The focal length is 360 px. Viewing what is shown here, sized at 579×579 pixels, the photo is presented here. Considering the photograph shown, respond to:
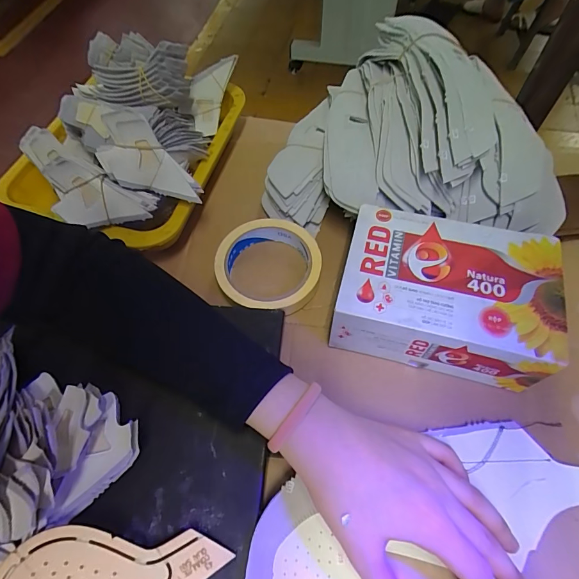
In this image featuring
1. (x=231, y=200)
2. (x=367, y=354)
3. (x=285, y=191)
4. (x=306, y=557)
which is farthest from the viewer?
(x=231, y=200)

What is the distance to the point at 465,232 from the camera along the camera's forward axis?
297 millimetres

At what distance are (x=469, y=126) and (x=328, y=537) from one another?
327 millimetres

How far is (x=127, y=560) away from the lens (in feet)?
0.720

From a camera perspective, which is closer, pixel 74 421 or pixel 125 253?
pixel 74 421

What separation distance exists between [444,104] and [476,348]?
19.3cm

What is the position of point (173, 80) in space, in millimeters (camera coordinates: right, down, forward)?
(-110, -198, 348)

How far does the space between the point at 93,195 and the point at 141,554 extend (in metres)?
0.275

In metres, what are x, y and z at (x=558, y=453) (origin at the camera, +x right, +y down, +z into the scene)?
(0.200, 0.122, 0.272)

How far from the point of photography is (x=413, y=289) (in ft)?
0.888

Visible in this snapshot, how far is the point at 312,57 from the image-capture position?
1.370 meters

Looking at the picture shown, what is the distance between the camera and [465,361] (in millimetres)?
275

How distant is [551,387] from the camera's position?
0.294m

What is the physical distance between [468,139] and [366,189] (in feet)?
0.282

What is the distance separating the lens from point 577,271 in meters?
0.349

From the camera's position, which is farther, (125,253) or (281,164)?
(281,164)

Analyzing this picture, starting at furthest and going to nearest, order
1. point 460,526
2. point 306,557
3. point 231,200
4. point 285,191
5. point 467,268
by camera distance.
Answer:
point 231,200
point 285,191
point 467,268
point 306,557
point 460,526

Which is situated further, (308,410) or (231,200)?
(231,200)

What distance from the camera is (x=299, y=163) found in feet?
1.232

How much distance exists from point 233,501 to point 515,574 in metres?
0.182

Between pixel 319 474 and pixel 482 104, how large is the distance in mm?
320

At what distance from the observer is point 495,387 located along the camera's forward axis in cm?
29.4

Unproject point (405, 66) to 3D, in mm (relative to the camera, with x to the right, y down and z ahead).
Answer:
(102, -196, 327)
